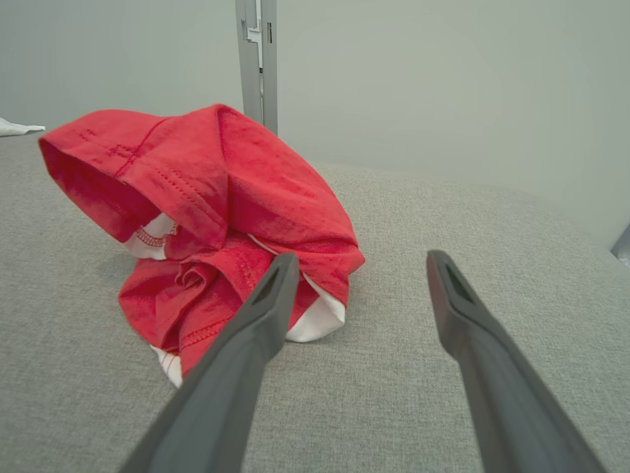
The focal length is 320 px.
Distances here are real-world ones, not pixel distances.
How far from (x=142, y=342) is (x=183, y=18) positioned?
0.679m

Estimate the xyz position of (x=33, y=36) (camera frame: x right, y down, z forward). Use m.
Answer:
(-0.590, -0.420, 0.703)

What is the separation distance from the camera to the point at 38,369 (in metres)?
0.189

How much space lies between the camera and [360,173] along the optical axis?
1.411ft

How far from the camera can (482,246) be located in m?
0.303

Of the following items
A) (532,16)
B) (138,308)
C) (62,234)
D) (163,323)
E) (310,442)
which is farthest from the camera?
(532,16)

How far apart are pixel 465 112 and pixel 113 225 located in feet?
2.277

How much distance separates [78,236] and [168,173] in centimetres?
16.4

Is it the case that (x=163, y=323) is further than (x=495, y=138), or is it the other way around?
(x=495, y=138)

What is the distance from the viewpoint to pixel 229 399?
0.065 meters

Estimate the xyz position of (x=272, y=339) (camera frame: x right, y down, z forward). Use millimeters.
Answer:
(-11, 27, 86)

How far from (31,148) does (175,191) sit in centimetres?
39.3

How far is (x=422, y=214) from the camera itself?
344 millimetres

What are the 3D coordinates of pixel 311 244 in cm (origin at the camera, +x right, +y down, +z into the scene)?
(-0.2, 0.5, 19.0)

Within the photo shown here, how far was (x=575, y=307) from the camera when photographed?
0.247 meters

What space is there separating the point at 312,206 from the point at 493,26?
64.1 cm

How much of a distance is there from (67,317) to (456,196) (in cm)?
39.4

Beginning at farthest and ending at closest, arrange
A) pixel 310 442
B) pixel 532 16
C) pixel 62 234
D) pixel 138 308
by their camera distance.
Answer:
pixel 532 16
pixel 62 234
pixel 138 308
pixel 310 442

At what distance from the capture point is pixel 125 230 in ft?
0.708

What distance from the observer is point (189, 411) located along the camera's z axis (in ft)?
0.197

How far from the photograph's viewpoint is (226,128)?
0.194 metres

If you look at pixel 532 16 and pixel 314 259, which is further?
pixel 532 16
